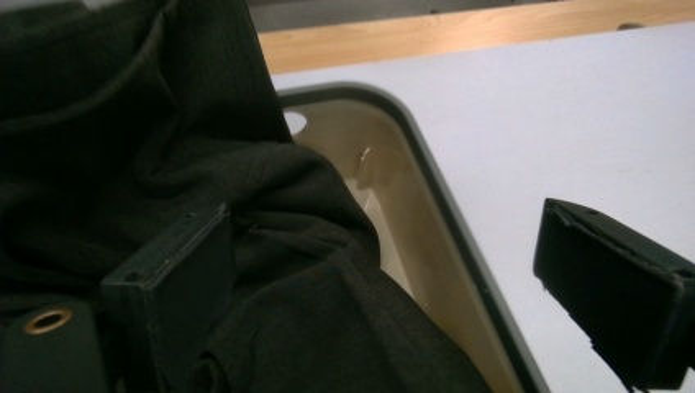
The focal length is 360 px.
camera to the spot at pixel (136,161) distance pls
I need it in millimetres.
162 millimetres.

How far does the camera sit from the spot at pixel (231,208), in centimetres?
17.2 centimetres.

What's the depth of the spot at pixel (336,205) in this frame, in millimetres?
199 millimetres.

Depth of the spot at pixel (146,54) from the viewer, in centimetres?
14.2 centimetres.

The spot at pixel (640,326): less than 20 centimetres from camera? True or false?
True.

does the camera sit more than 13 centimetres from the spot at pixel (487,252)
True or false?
True.

